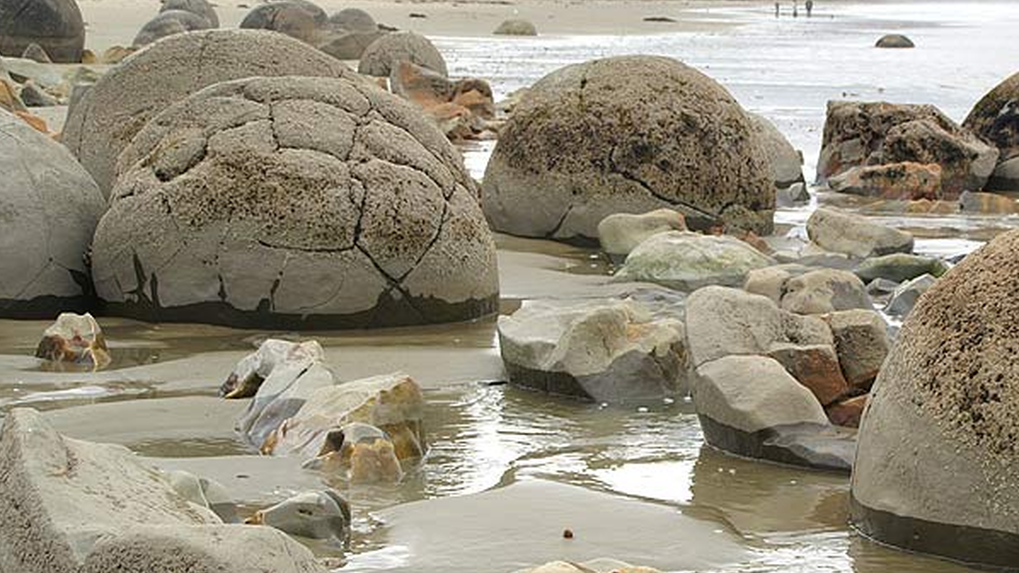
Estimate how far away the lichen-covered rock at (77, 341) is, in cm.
705.9
